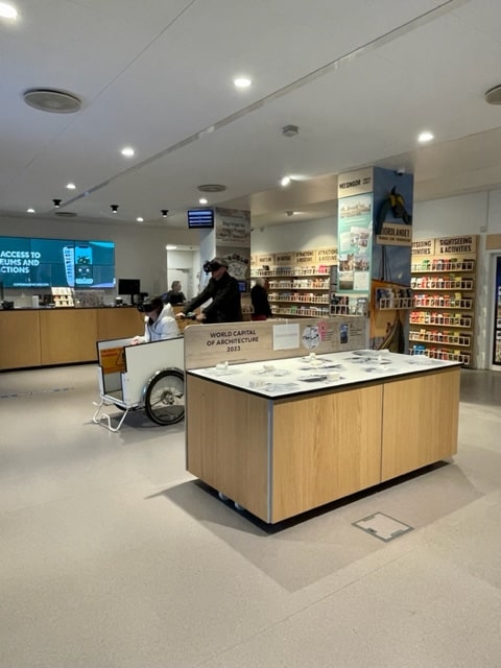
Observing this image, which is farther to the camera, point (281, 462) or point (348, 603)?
point (281, 462)

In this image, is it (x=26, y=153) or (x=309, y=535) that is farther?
(x=26, y=153)

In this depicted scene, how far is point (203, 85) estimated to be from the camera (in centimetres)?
350

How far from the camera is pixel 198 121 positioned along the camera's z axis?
168 inches

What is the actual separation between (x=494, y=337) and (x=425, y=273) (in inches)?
68.8

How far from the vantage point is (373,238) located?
606 centimetres

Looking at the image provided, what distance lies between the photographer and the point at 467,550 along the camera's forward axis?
107 inches

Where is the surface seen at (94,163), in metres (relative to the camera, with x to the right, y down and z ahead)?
(-1.90, -2.08, 5.75)

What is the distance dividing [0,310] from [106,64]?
6076mm

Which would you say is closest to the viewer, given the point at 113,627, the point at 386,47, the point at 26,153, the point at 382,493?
the point at 113,627

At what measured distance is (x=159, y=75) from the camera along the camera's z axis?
131 inches

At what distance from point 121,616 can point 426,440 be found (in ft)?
8.48

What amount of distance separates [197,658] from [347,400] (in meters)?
1.73

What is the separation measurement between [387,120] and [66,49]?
8.93 ft

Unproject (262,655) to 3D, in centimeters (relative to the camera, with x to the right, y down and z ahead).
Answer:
(5, 132, 194)

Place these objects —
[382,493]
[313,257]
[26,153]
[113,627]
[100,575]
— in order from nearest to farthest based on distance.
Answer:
1. [113,627]
2. [100,575]
3. [382,493]
4. [26,153]
5. [313,257]

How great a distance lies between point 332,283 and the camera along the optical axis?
32.6ft

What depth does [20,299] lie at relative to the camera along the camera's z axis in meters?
10.4

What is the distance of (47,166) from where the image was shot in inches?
233

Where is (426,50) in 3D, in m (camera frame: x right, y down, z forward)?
(1.11, -1.79, 2.99)

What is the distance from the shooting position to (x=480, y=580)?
7.98ft

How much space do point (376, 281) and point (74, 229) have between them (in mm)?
7487

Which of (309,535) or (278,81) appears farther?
(278,81)
